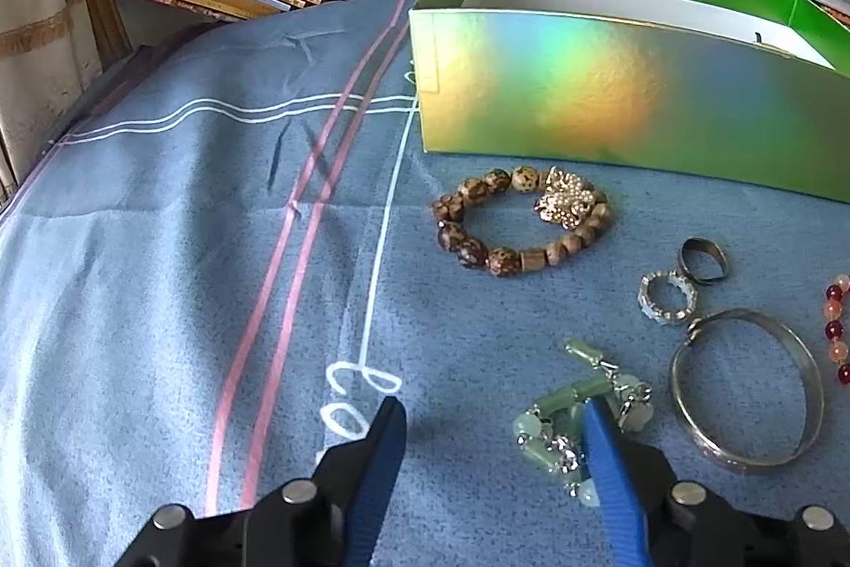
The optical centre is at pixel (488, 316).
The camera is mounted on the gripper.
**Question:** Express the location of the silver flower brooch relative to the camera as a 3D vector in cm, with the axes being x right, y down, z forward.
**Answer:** (2.9, -3.5, 17.5)

